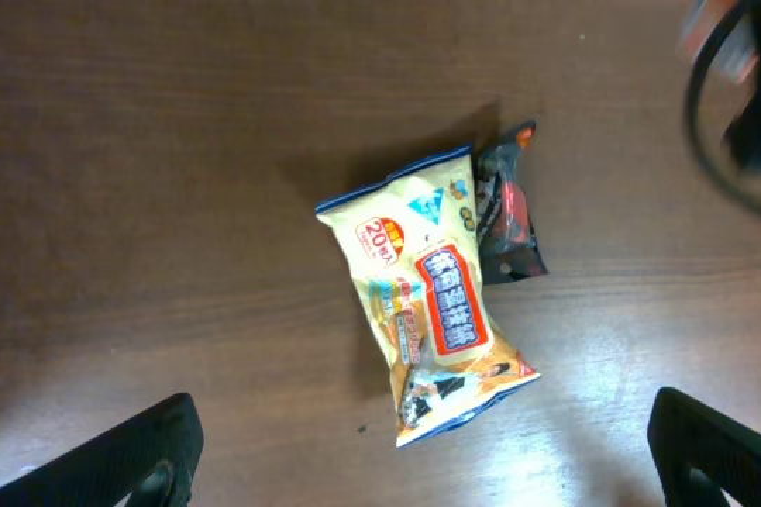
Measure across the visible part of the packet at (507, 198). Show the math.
Real size ≈ 12.3 cm
Endpoints: (502, 137), (514, 281)
Size in pixels = √((514 - 502)² + (281 - 137)²) = 144 px
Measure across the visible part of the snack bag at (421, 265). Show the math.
Real size ≈ 20.9 cm
Endpoints: (390, 175), (474, 416)
Size in pixels = √((474 - 390)² + (416 - 175)²) = 255 px
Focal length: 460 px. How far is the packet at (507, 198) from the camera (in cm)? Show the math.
Distance from the camera = focal length · real size / size in pixels = 460 · 12.3 / 144 = 39.3 cm
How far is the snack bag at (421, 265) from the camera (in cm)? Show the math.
Distance from the camera = focal length · real size / size in pixels = 460 · 20.9 / 255 = 37.7 cm
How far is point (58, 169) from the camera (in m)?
0.321
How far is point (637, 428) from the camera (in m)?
0.483
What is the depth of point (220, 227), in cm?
35.3
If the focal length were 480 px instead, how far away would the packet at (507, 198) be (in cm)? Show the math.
Distance from the camera = focal length · real size / size in pixels = 480 · 12.3 / 144 = 41.0 cm
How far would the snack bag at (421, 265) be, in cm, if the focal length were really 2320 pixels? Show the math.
Distance from the camera = focal length · real size / size in pixels = 2320 · 20.9 / 255 = 190.1 cm
